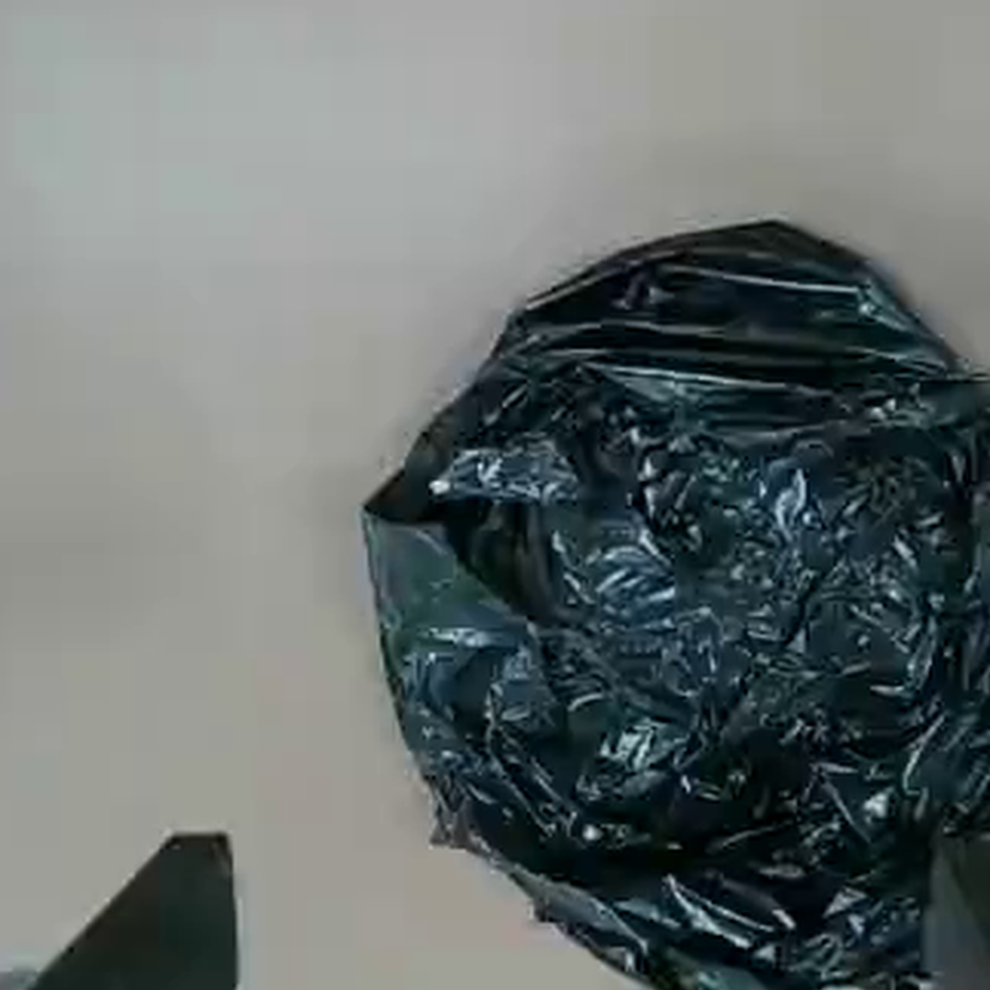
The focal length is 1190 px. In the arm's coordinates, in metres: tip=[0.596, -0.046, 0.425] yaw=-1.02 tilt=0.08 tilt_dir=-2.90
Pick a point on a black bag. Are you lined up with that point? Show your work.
Black bag: at (727, 556)
Spot straight below the gripper: (671, 415)
Offset right in the picture: about 0.026 m
Offset up in the picture: about -0.071 m
Picture right, in the arm's axes = (cos(yaw), sin(yaw)) = (cos(-1.02), sin(-1.02)) = (0.523, -0.852)
Picture up, in the arm's axes = (-sin(yaw), cos(yaw)) = (0.852, 0.523)
Move = offset right * picture right + offset up * picture up = 0.026 * (0.523, -0.852) + (-0.071) * (0.852, 0.523) = (-0.047, -0.059) m
Target = tip + move = (0.596, -0.046) + (-0.047, -0.059) = (0.549, -0.105) m
Length of the move = sqrt((-0.047)^2 + (-0.059)^2) = 0.075 m
Lined up (within 0.02 m)? 0.075 >= 0.02, so no
